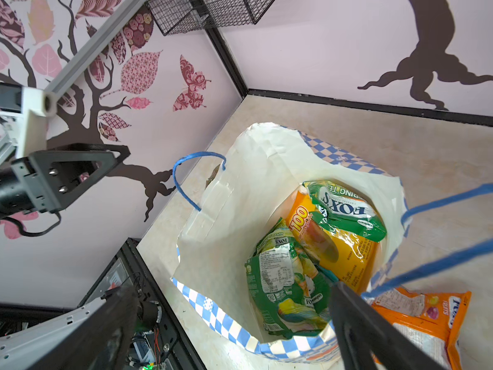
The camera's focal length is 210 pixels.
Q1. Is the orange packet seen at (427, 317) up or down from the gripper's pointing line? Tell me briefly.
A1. You'd move down.

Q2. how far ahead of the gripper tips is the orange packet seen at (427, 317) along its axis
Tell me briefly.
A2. 4.6 inches more.

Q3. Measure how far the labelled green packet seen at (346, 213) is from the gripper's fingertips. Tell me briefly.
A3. It measures 11.9 inches.

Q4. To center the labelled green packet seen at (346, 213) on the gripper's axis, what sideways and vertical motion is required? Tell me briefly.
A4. Shift 7.1 inches to the right and 4.3 inches down.

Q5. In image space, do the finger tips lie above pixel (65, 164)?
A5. No.

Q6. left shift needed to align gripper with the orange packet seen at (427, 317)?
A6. no

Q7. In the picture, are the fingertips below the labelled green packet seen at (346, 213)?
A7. Yes.

